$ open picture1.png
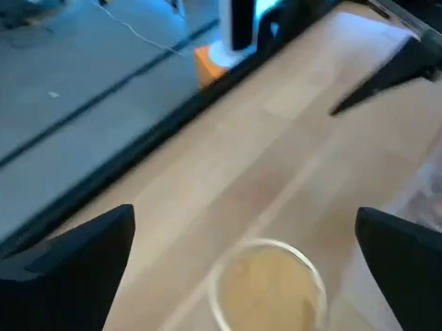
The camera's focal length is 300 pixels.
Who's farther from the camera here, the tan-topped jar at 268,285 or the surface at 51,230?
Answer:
surface at 51,230
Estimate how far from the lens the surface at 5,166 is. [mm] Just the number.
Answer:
1437
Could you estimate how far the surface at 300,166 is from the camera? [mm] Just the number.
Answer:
336
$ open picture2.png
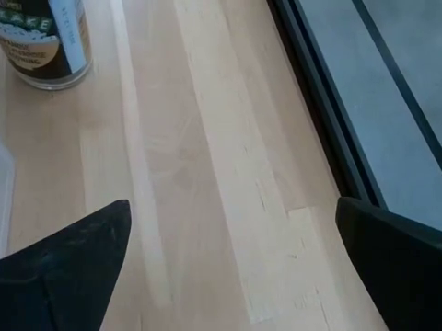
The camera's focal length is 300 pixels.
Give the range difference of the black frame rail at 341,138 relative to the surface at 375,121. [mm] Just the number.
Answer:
-1172
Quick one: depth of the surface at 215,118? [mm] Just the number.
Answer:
246
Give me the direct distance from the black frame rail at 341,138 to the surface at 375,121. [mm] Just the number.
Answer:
1333
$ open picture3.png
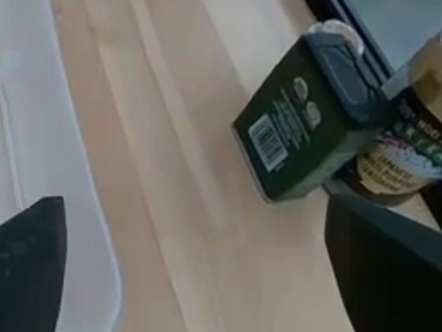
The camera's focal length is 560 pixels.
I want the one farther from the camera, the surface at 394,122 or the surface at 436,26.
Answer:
surface at 436,26
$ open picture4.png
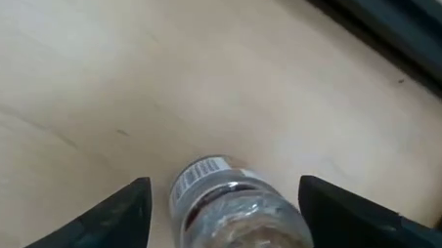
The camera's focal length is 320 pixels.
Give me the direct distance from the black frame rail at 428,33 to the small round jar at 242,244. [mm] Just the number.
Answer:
119
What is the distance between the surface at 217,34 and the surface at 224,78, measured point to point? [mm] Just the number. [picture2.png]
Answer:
51
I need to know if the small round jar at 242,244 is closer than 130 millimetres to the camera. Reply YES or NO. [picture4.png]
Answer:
YES.
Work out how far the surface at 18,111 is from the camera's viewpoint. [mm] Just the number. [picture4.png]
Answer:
119
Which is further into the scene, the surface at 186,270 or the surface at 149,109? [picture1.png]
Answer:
surface at 149,109
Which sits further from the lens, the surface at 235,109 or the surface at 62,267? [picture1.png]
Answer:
surface at 235,109
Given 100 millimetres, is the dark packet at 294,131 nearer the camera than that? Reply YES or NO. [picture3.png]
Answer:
NO.
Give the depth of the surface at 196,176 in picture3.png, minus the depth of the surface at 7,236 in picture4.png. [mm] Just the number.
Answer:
198
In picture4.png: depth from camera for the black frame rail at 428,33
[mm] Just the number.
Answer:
141
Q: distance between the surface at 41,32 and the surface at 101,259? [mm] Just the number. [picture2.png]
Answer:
160
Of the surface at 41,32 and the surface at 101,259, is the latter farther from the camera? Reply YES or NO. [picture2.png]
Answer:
NO.
